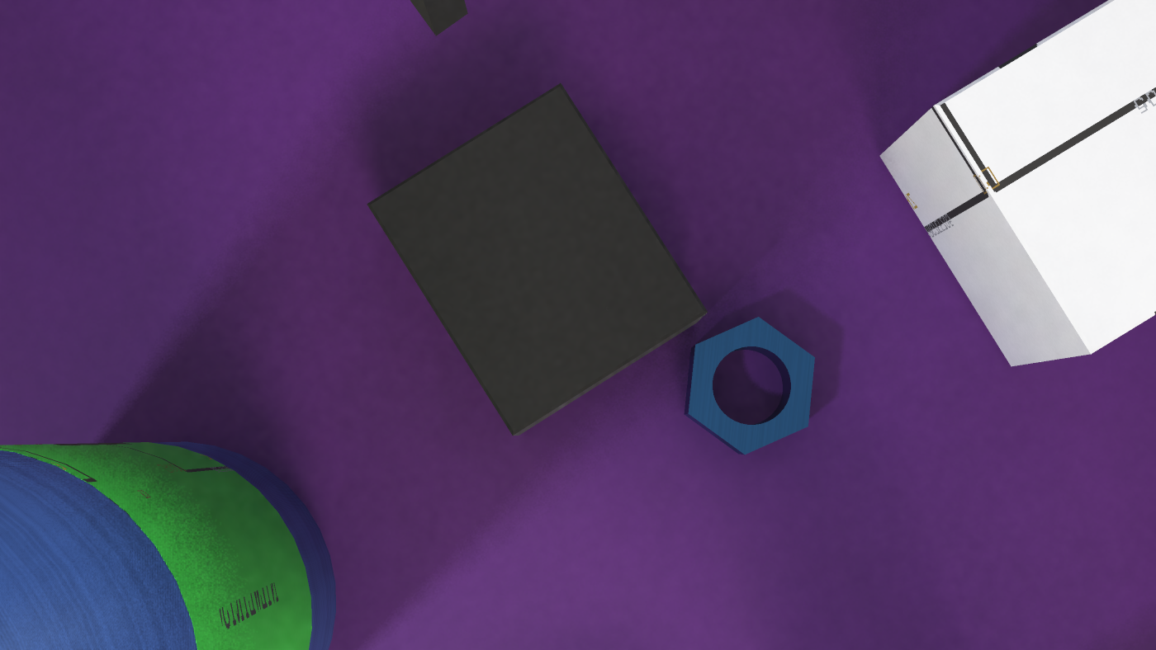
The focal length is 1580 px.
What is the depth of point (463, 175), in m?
0.400
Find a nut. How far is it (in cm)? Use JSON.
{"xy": [789, 369], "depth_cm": 42.1}
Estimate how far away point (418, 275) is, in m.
0.398
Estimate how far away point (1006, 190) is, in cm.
37.1
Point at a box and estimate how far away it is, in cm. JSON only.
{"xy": [537, 260], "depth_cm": 39.8}
